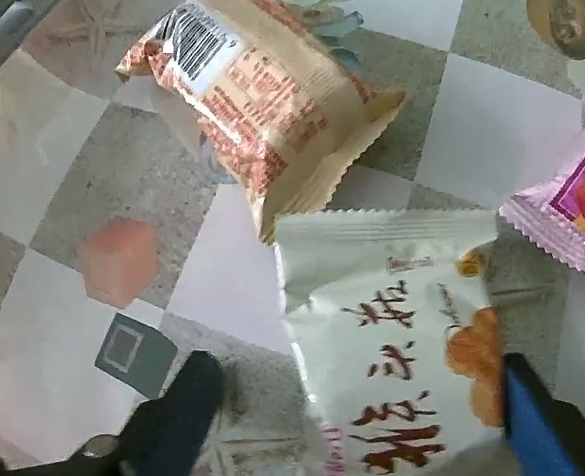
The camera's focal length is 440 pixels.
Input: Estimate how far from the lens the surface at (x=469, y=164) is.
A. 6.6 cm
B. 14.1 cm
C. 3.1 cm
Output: B. 14.1 cm
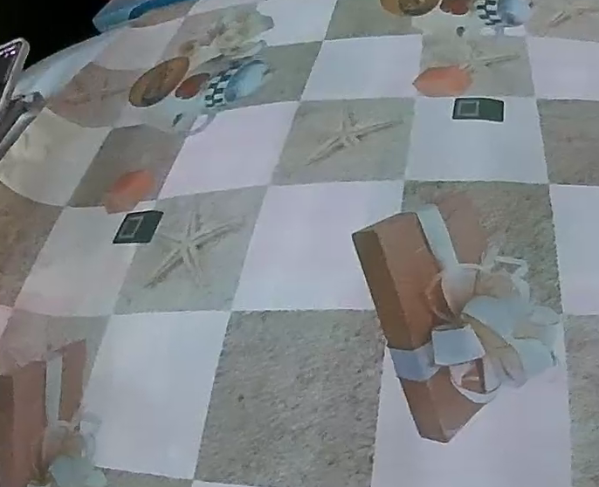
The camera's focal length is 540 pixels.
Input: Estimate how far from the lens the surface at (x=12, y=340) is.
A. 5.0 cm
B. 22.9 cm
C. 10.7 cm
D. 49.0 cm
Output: B. 22.9 cm
